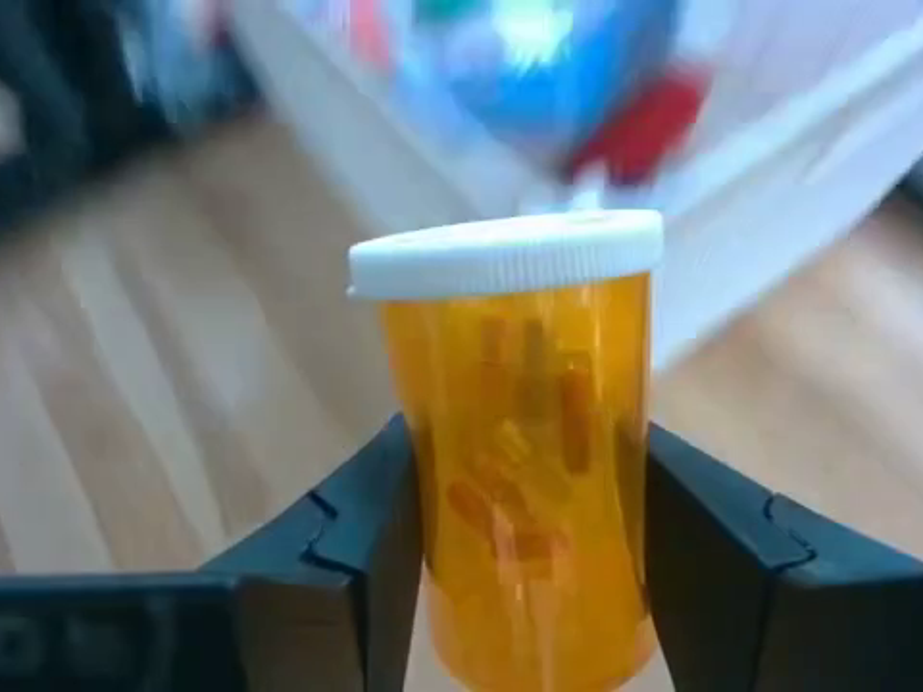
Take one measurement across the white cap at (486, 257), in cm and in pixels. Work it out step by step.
Physical size ≈ 4.1 cm
Endpoints: (352, 275), (661, 236)
Size in the image = √((661 − 352)² + (275 − 236)²) = 311 px
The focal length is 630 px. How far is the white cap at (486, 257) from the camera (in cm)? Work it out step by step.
Depth = focal length × physical size ÷ size in the image = 630 × 4.1 ÷ 311 = 8.3 cm
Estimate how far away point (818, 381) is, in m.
0.337
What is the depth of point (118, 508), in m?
0.332
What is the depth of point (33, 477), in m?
0.342
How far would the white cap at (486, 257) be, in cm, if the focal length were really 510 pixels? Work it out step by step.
Depth = focal length × physical size ÷ size in the image = 510 × 4.1 ÷ 311 = 6.7 cm
